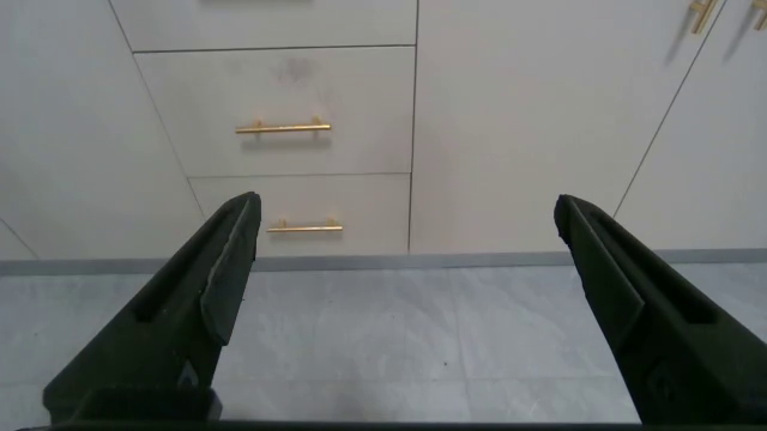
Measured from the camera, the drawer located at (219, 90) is 62 centimetres away.
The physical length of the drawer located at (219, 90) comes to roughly 42 centimetres.
